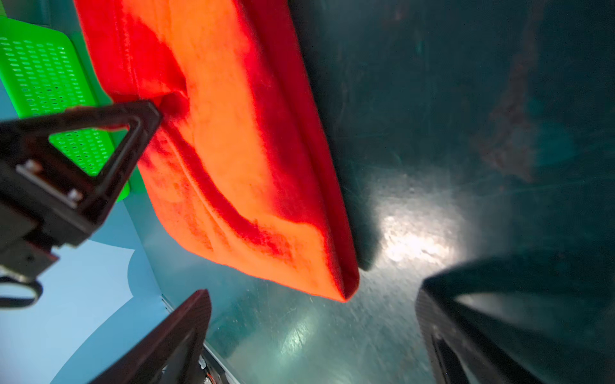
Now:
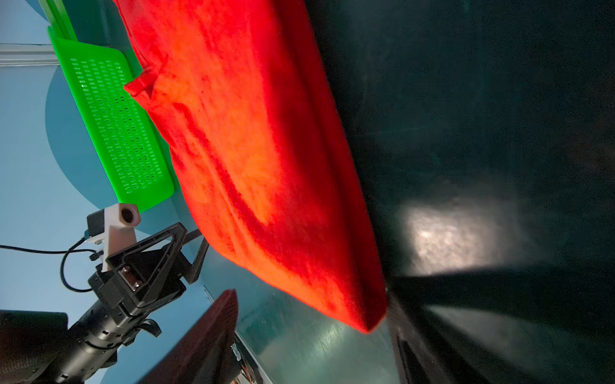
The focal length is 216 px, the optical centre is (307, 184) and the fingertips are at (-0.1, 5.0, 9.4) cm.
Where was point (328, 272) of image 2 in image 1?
[312, 255]
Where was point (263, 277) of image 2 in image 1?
[245, 271]
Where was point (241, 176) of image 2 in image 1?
[224, 176]
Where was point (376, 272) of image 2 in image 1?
[350, 251]
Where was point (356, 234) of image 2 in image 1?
[335, 220]
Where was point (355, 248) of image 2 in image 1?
[334, 232]
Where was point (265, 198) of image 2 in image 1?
[250, 196]
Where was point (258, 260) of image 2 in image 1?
[240, 254]
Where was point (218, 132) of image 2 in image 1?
[201, 136]
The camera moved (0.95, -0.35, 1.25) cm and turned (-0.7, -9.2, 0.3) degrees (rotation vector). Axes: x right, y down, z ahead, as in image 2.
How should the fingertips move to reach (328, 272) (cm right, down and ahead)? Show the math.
In image 1: (312, 255)
Lens distortion: small
Without the rotation = (312, 255) rotated by (0.7, 9.2, -0.3) degrees = (347, 253)
Parallax in x = 347 - 328 = 19 px
Pixels from centre = 347 - 307 = 40 px
Depth = (focal length * move right - pixels from centre * move ahead) / parallax = (216 * 0.95 - 40 * 1.25) / 19 = (205.2 - 50) / 19 = 155.2 / 19 = 8.2 cm
Right of the camera ≈ 0.8 cm
Down from the camera ≈ 3.1 cm
Offset = (right, down, depth) - fingertips = (0.8, 3.1, 8.2) - (-0.1, 5.0, 9.4) = (0.9, -1.9, -1.2) cm
Would closing now pinch that exact spot? no
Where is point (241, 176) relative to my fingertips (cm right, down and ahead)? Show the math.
In image 1: (224, 176)
Lens distortion: small
Without the rotation = (224, 176) rotated by (0.7, 9.2, -0.3) degrees = (262, 174)
Parallax in x = 262 - 241 = 21 px
Pixels from centre = 262 - 307 = -45 px
Depth = (focal length * move right - pixels from centre * move ahead) / parallax = (216 * 0.95 - (-45) * 1.25) / 21 = (205.2 - (-56.25)) / 21 = 261.45 / 21 = 12.4 cm
Right of the camera = (x - centre x) * depth / focal length = (241 - 307) * 12.4 / 216 = -3.8 cm
Down from the camera = (y - centre y) * depth / focal length = (176 - 184) * 12.4 / 216 = -0.5 cm
Offset = (right, down, depth) - fingertips = (-3.8, -0.5, 12.4) - (-0.1, 5.0, 9.4) = (-3.7, -5.5, 3.0) cm
Would closing now pinch that exact spot? no
